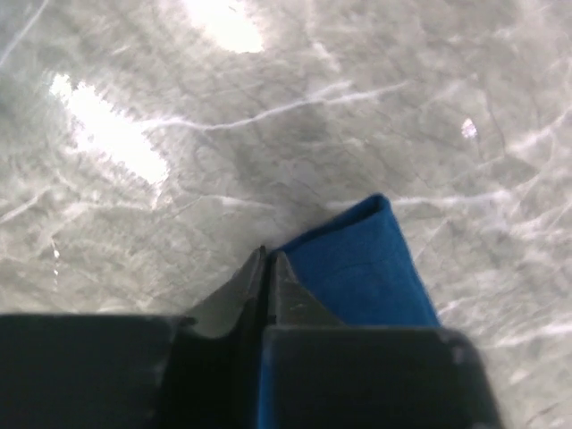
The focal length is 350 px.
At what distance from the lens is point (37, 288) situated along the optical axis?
0.489ft

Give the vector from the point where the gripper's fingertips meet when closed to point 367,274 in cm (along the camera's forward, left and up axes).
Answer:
(1.1, -4.4, -0.9)

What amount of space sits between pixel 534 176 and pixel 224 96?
0.138 m

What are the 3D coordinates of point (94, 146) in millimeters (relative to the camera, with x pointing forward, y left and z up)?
(132, 72, 27)

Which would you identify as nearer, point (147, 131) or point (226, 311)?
point (226, 311)

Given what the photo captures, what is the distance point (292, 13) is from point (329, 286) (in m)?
0.112

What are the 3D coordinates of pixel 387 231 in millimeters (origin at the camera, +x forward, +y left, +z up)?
(154, -45, -7)

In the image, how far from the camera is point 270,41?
4.95 inches

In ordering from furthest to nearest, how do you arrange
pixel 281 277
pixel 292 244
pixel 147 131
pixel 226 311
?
pixel 292 244 > pixel 147 131 > pixel 281 277 > pixel 226 311

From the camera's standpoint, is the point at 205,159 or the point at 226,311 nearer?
the point at 226,311

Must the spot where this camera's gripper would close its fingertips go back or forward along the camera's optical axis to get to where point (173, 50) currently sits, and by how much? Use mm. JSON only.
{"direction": "back", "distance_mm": 26}

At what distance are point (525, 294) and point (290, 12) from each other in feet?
0.569

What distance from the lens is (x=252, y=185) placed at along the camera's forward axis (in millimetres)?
143

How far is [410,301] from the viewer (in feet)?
0.546

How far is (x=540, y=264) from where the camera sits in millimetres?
171

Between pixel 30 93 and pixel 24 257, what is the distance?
0.067 meters

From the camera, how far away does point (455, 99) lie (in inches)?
5.49

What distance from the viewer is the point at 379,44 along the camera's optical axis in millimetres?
129

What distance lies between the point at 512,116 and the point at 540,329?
118mm

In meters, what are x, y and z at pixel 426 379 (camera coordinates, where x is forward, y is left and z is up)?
(0.030, -0.012, -0.014)

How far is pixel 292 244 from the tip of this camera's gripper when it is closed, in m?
0.012

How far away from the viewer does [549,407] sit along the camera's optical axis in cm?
20.8

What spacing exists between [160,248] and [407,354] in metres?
0.133

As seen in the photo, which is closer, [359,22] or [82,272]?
[359,22]

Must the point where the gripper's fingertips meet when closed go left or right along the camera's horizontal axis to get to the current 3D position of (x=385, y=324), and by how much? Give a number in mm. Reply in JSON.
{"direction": "right", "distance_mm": 54}

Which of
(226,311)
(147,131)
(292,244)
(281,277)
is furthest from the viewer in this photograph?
(292,244)

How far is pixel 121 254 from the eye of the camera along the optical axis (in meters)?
0.148
